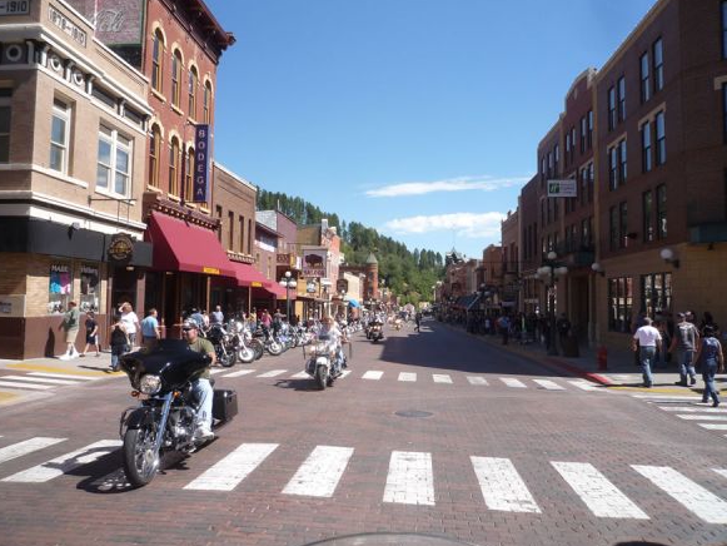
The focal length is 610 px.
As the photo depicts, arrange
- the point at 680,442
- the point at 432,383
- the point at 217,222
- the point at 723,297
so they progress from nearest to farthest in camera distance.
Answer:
the point at 680,442 < the point at 432,383 < the point at 723,297 < the point at 217,222

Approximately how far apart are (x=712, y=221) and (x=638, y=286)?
226 inches

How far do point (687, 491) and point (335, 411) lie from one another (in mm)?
6289

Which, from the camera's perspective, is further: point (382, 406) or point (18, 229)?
point (18, 229)

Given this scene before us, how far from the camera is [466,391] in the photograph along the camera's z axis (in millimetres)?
15102

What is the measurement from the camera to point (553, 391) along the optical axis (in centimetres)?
1562

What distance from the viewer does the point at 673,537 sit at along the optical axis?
5.35m

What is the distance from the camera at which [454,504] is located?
6.16m

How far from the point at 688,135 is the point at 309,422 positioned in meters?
18.8

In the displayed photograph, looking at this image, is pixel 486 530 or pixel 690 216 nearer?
pixel 486 530

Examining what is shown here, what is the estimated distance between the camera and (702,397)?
1413cm

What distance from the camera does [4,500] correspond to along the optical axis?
6035 millimetres

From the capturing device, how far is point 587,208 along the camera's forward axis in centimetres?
3426

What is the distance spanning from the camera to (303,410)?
11.6m

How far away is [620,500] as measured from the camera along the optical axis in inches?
252

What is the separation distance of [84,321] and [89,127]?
6.50 metres

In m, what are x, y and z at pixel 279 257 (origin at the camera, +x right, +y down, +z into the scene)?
(-6.79, -1.26, 49.04)

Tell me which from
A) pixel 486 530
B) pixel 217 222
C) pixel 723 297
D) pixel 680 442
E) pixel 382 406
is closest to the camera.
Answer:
pixel 486 530

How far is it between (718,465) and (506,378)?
1046 centimetres

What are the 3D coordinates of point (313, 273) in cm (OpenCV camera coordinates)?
(-368, 5, 4449)

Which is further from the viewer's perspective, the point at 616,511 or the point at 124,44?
the point at 124,44

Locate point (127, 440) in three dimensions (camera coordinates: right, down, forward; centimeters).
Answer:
(-248, 175, 635)

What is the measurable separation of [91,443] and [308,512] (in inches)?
168
